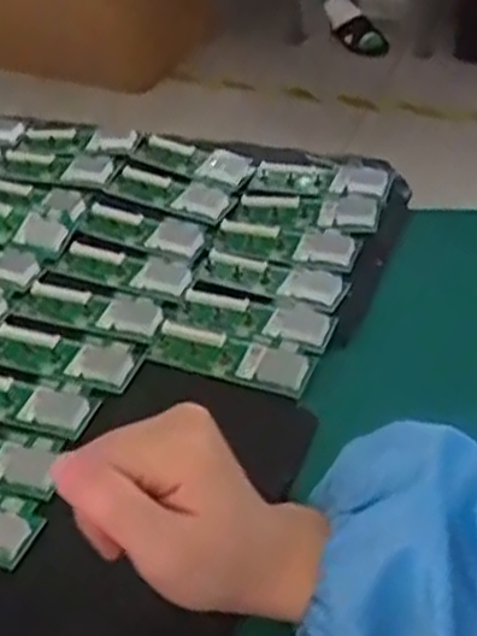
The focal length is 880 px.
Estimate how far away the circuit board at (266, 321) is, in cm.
55.1
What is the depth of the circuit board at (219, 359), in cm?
52.7
